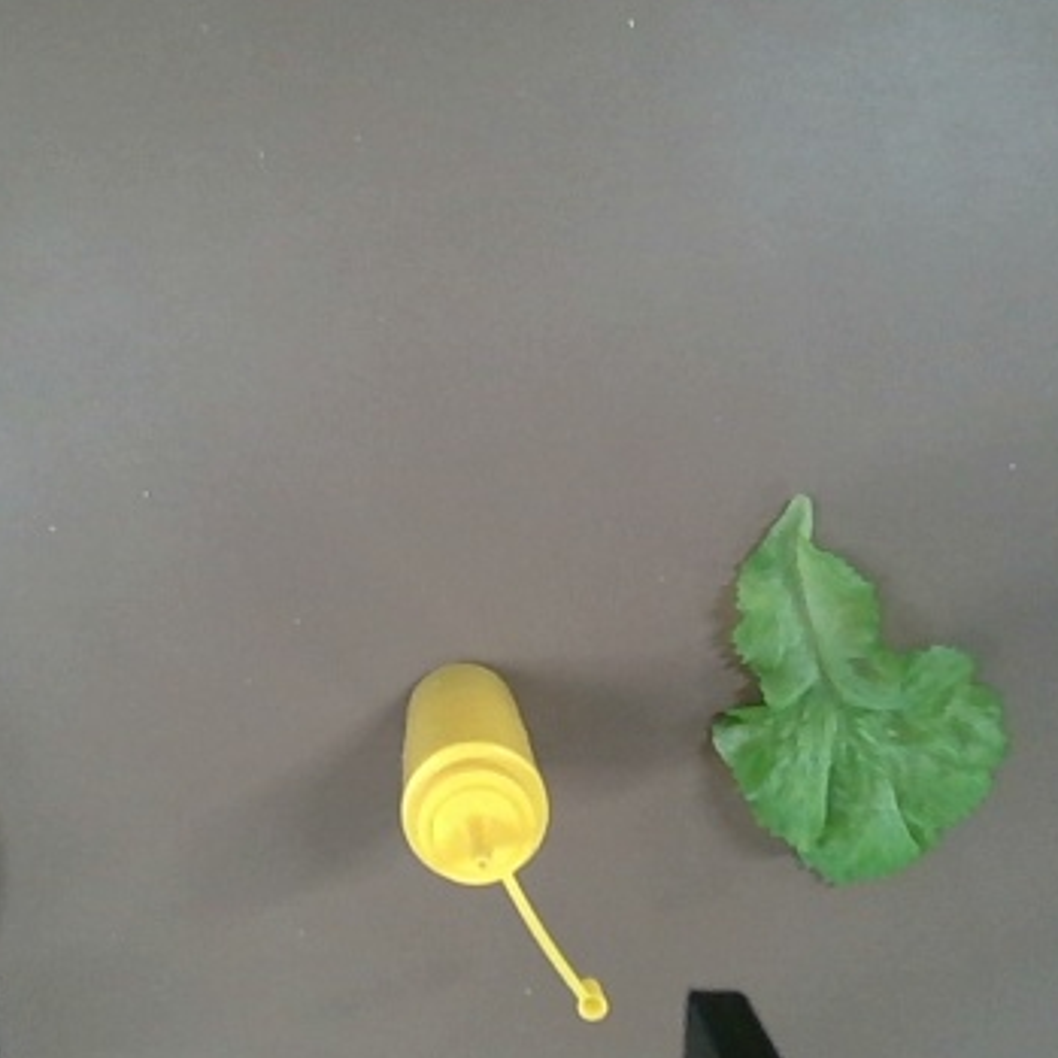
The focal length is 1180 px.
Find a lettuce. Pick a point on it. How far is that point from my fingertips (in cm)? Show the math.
Where the fingertips would meet: pixel (351, 1017), depth ≈ 16.4 cm
Lettuce: pixel (853, 723), depth ≈ 51.2 cm
Forward = object depth - fingertip depth = 51.2 - 16.4 = 34.8 cm
Right of the fingertips ≈ 19.6 cm
Down from the fingertips ≈ -0.2 cm
Total distance = √(forward² + right² + down²) = √(34.8² + 19.6² + (-0.2)²) = 39.9 cm
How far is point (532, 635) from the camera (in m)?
0.512
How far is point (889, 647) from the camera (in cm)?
51.4
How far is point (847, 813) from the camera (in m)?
0.517
